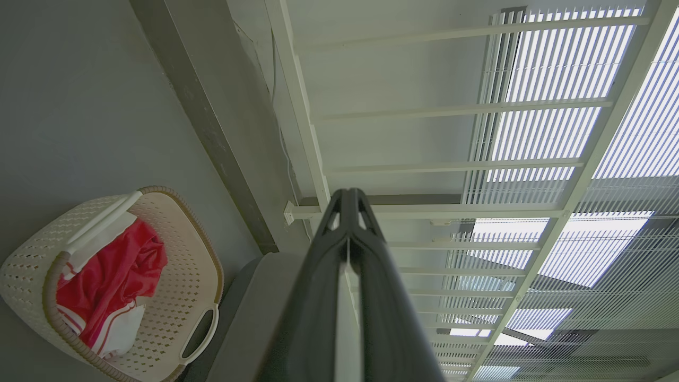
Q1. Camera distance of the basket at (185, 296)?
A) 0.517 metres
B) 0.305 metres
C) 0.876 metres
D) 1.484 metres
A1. A

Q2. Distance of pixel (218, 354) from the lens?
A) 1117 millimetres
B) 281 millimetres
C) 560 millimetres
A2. C

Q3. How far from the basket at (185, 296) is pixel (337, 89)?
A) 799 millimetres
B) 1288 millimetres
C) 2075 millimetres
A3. A

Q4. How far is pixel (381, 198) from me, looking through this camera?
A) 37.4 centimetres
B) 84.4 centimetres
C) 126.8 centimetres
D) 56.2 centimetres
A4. C

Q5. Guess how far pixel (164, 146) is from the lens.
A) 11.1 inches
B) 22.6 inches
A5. B

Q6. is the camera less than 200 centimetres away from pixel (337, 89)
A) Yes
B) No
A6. A

